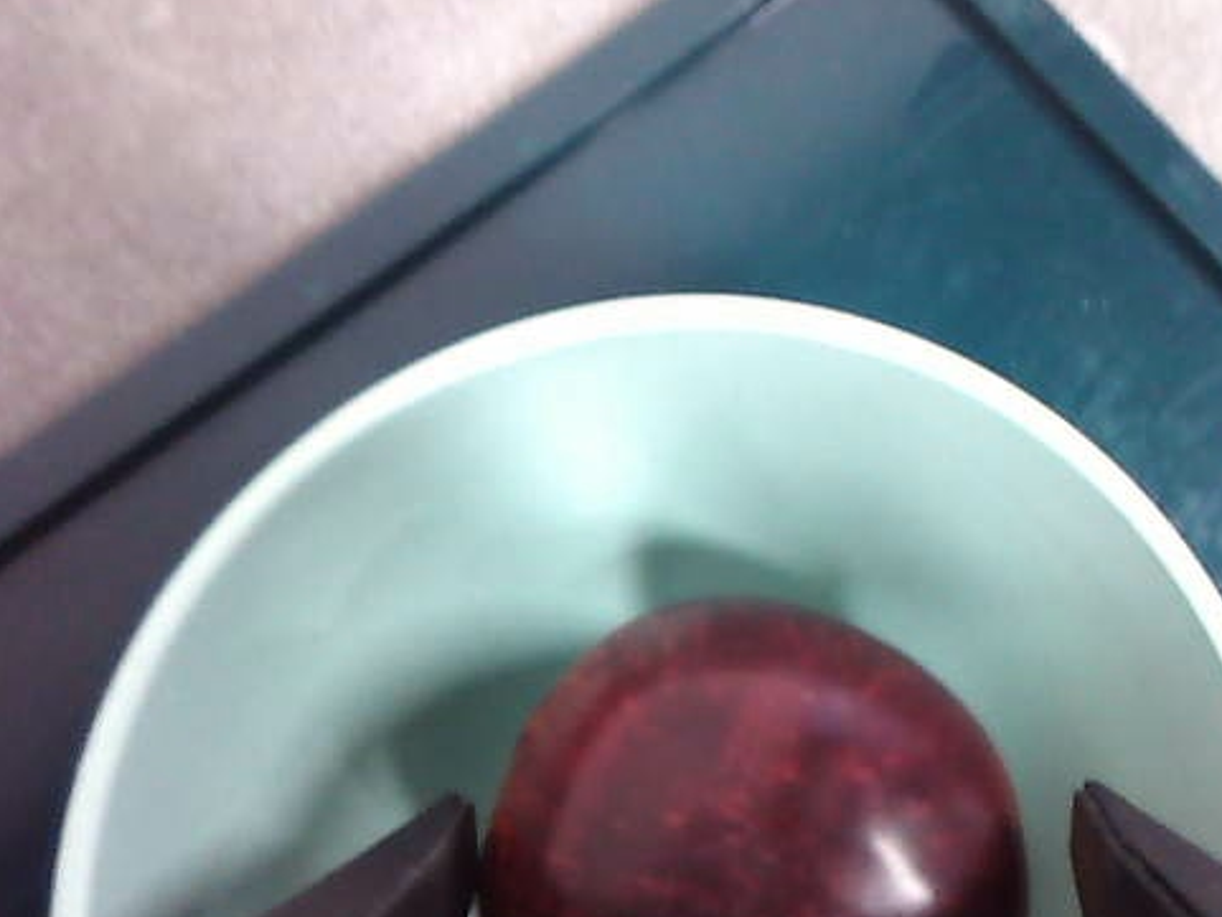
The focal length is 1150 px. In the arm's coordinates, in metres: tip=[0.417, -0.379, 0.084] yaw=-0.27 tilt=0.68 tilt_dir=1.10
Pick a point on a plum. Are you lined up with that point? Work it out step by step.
Plum: pixel (755, 862)
Spot straight below the gripper: (788, 822)
Gap right in the image ≈ -0.007 m
Gap up in the image ≈ -0.005 m
Image right, in the arm's axes = (cos(yaw), sin(yaw)) = (cos(-0.27), sin(-0.27)) = (0.964, -0.267)
Image up, in the arm's axes = (-sin(yaw), cos(yaw)) = (0.267, 0.964)
Move = gap right · image right + gap up · image up = -0.007 · (0.964, -0.267) + (-0.005) · (0.267, 0.964) = (-0.008, -0.003) m
Target = tip + move = (0.417, -0.379) + (-0.008, -0.003) = (0.409, -0.382) m
Distance to move = √((-0.008)² + (-0.003)²) = 0.009 m
Lined up (within 0.02 m)? 0.009 < 0.02, so yes
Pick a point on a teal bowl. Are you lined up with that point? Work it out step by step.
Teal bowl: pixel (306, 595)
Spot straight below the gripper: (788, 822)
Gap right in the image ≈ -0.052 m
Gap up in the image ≈ 0.024 m
Image right, in the arm's axes = (cos(yaw), sin(yaw)) = (cos(-0.27), sin(-0.27)) = (0.964, -0.267)
Image up, in the arm's axes = (-sin(yaw), cos(yaw)) = (0.267, 0.964)
Move = gap right · image right + gap up · image up = -0.052 · (0.964, -0.267) + 0.024 · (0.267, 0.964) = (-0.044, 0.037) m
Target = tip + move = (0.417, -0.379) + (-0.044, 0.037) = (0.373, -0.342) m
Distance to move = √((-0.044)² + 0.037²) = 0.057 m
Lined up (within 0.02 m)? 0.057 ≥ 0.02, so no
